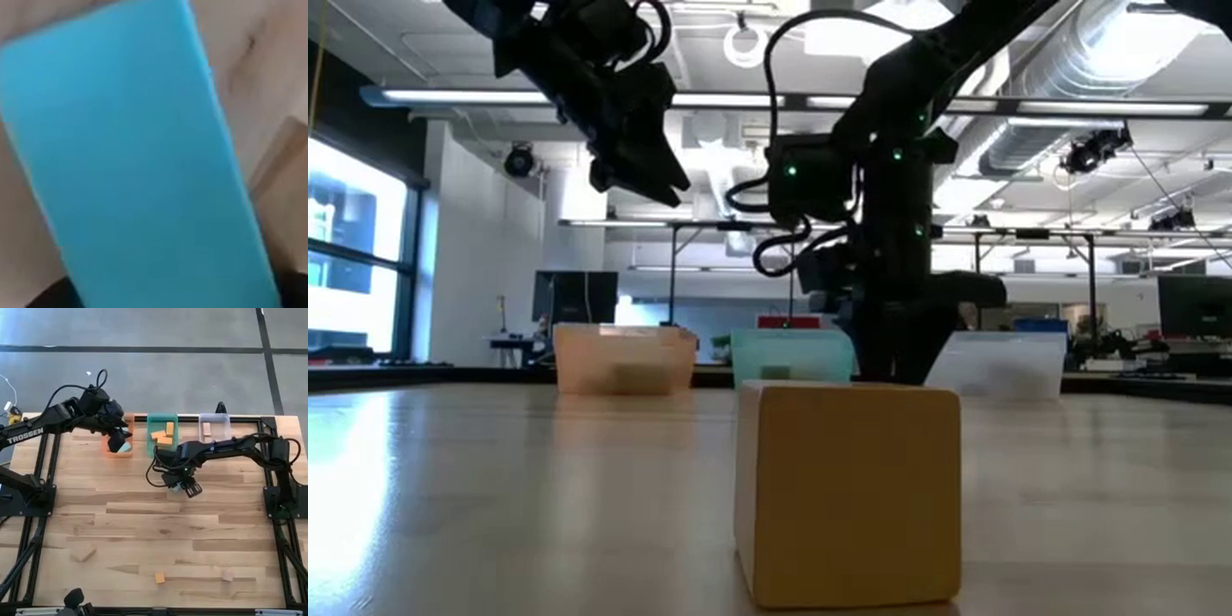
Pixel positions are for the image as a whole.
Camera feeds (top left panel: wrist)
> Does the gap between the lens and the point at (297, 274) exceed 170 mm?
no
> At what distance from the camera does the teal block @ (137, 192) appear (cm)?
9.0 cm
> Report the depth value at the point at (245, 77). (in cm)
10.2 cm
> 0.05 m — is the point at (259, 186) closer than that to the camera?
no
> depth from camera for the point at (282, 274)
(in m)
0.111 m
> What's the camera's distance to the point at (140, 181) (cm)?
9.0 cm
